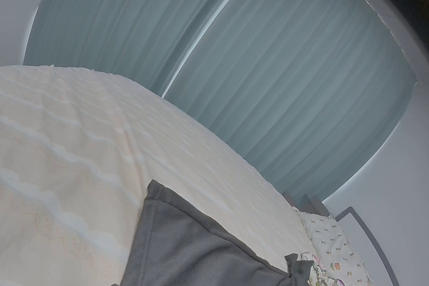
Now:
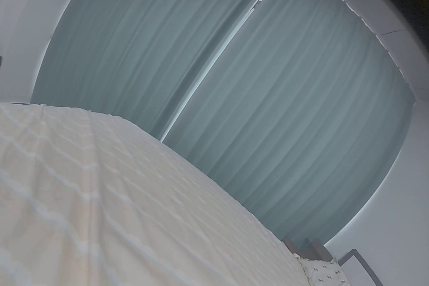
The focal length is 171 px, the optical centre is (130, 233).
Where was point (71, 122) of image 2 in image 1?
[83, 79]
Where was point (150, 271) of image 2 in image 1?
[177, 180]
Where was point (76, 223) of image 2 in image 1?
[119, 144]
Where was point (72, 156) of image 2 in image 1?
[97, 103]
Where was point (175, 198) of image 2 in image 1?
[184, 140]
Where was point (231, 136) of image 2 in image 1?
[230, 92]
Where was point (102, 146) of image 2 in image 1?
[116, 98]
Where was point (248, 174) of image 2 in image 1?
[249, 129]
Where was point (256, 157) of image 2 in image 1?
[256, 112]
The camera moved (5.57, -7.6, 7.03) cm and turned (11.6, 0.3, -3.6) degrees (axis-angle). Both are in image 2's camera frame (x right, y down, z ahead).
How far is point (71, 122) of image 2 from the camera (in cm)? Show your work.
In image 1: (83, 79)
Lens distortion: too large to triangulate
Estimated depth ~ 46.7 cm
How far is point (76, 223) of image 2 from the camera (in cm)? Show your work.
In image 1: (119, 144)
Lens distortion: too large to triangulate
Estimated depth ~ 20.5 cm
